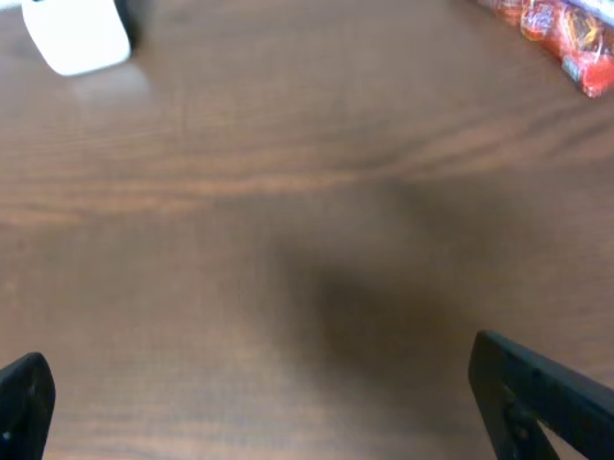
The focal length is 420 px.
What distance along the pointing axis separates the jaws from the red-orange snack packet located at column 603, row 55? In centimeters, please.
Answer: 24.9 cm
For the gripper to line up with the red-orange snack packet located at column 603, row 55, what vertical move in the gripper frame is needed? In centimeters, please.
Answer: up by 6.2 cm
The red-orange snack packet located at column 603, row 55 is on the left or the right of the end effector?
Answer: right
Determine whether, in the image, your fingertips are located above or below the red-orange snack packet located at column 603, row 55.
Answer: below
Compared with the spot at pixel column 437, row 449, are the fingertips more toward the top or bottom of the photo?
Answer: top
